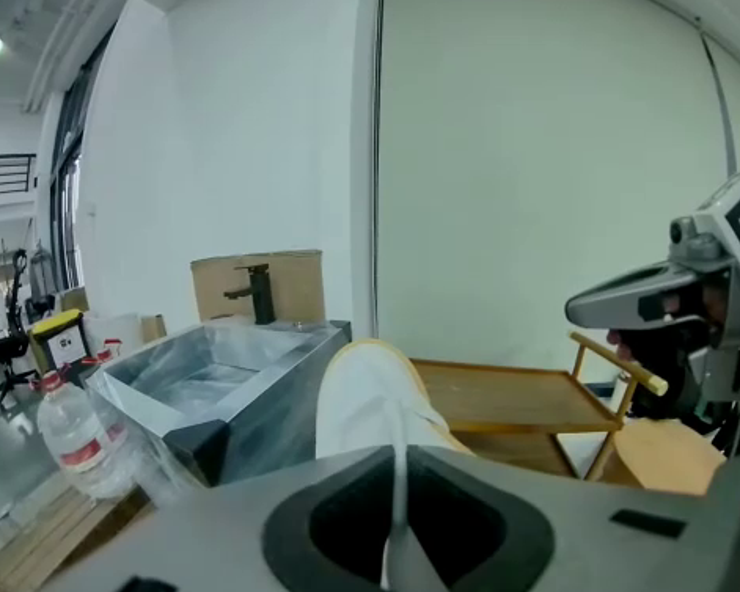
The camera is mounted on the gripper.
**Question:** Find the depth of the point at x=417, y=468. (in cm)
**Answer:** approximately 8.6 centimeters

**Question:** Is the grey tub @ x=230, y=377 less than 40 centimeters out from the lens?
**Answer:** no

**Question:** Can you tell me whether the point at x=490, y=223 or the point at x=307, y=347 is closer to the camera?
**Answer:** the point at x=307, y=347

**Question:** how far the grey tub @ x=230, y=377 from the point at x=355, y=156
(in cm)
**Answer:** approximately 74.9 centimeters

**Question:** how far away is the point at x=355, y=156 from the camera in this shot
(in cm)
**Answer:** approximately 66.9 centimeters

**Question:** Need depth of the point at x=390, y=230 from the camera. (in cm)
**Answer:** approximately 81.6 centimeters

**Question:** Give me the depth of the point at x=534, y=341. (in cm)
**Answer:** approximately 75.0 centimeters

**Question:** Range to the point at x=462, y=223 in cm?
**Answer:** approximately 75.5 centimeters

